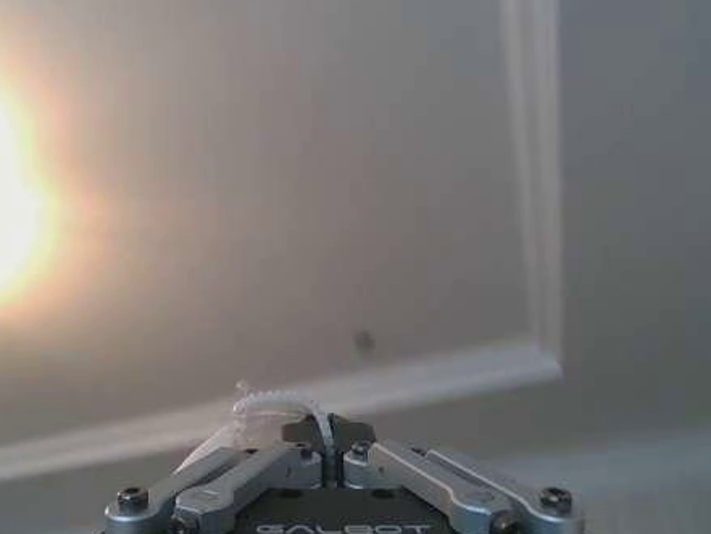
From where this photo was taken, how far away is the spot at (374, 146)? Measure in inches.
~55.6 inches
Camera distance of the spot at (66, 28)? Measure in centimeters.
~113.1 centimeters
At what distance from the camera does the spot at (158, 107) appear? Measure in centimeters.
~126.9 centimeters
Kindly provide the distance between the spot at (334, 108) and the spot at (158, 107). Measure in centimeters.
~36.2 centimeters
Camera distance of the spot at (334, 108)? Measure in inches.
~52.2 inches
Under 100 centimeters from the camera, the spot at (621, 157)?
no
